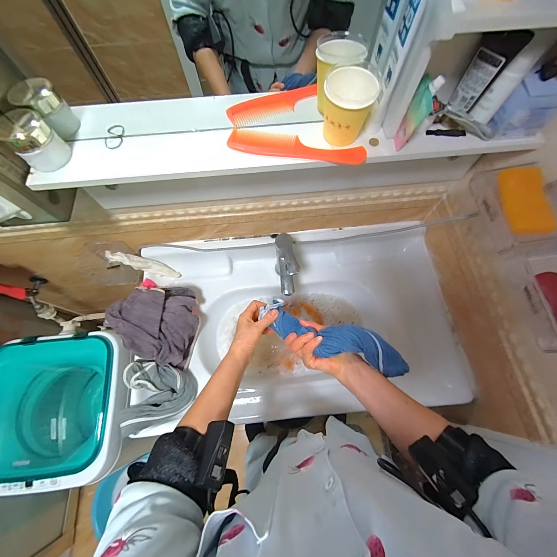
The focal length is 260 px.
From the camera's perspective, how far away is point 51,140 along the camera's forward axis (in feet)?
1.244

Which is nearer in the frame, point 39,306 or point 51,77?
point 39,306

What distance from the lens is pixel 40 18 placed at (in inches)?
58.99

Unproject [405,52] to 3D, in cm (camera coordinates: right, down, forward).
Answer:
(14.9, -26.4, 29.8)

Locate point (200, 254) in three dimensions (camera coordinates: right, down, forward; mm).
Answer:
(-229, -71, 754)

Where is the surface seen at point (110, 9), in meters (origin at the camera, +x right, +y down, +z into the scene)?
(-0.966, -1.545, 1.463)

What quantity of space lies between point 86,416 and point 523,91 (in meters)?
1.455

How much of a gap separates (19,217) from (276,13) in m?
0.762

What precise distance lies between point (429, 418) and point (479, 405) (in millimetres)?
384

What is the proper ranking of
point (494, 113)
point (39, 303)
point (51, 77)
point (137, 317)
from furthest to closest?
1. point (51, 77)
2. point (39, 303)
3. point (137, 317)
4. point (494, 113)

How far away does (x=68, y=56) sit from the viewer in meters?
1.647

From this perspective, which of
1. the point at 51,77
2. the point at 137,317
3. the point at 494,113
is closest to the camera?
the point at 494,113

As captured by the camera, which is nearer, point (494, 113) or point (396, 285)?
point (494, 113)

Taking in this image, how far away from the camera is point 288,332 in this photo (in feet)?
1.524

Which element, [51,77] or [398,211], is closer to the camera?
[398,211]

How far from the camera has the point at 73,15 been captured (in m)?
1.488

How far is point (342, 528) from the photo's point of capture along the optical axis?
213 mm

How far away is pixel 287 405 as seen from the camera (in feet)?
2.110

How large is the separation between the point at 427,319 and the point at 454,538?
58.5cm

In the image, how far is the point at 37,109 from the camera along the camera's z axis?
14.79 inches

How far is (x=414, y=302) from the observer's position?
72.8 centimetres

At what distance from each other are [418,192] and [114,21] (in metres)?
2.057

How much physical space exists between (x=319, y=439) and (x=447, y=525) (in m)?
0.184
